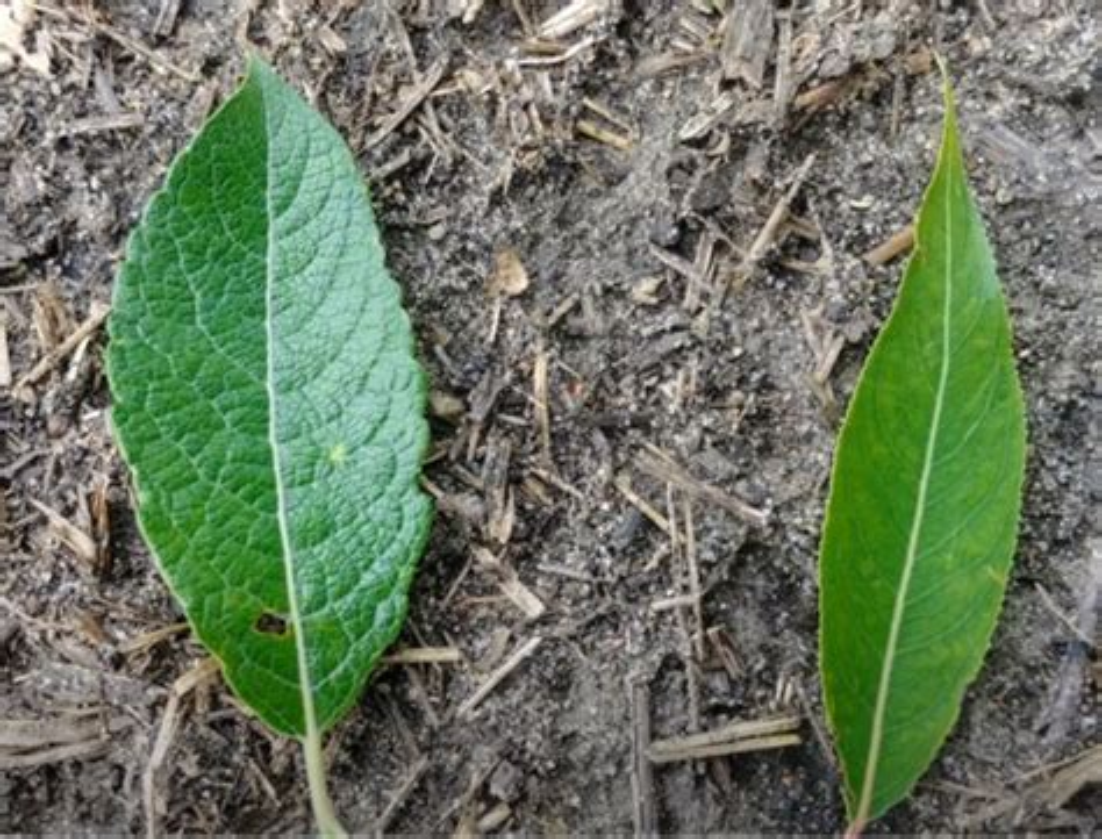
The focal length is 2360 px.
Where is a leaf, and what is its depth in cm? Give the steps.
Pixel: (270, 407)
Edge pixels: (249, 66), (312, 742)
Apparent size = sqrt((312 - 249)**2 + (742 - 66)**2) = 679 px
Actual size ~ 8.0 cm
Distance from the camera = focal length * actual size / apparent size = 2360 * 8.0 / 679 = 27.8 cm
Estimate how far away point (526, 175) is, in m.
0.29
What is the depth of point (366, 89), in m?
0.29
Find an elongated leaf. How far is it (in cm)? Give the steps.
Pixel: (919, 503)
Edge pixels: (863, 823), (947, 84)
Apparent size = sqrt((947 - 863)**2 + (823 - 84)**2) = 744 px
Actual size ~ 8.5 cm
Distance from the camera = focal length * actual size / apparent size = 2360 * 8.5 / 744 = 27.0 cm
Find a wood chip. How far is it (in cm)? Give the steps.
Pixel: (542, 403)
Edge pixels: (540, 342), (545, 463)
Apparent size = sqrt((545 - 540)**2 + (463 - 342)**2) = 121 px
Actual size ~ 1.5 cm
Distance from the camera = focal length * actual size / apparent size = 2360 * 1.5 / 121 = 29.3 cm
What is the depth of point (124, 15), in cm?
29.5
